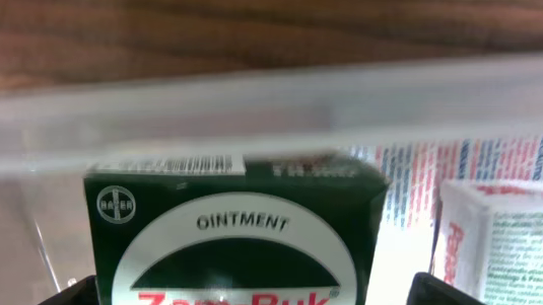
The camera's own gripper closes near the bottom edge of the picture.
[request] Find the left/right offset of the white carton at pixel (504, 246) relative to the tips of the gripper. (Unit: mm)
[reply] Right 67 mm.
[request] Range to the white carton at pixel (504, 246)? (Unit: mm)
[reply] 85 mm.
